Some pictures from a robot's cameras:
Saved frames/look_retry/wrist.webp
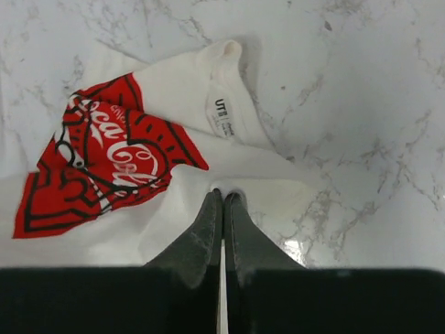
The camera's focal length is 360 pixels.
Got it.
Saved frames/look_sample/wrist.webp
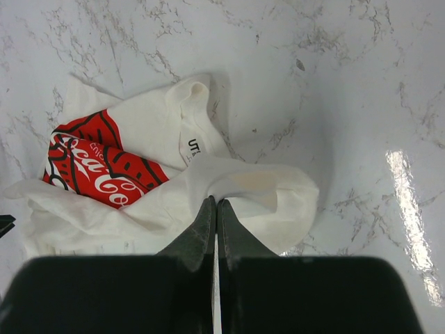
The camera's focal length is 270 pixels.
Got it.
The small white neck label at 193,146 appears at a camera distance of 34 centimetres.
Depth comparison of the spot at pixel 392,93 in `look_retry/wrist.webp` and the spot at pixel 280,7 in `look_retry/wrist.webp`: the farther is the spot at pixel 280,7 in `look_retry/wrist.webp`.
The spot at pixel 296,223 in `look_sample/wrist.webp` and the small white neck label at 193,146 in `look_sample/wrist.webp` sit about 15 centimetres from each other.
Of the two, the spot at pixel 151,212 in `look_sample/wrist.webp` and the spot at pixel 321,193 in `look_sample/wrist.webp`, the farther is the spot at pixel 151,212 in `look_sample/wrist.webp`.
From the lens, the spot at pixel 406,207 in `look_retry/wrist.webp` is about 34 centimetres away.
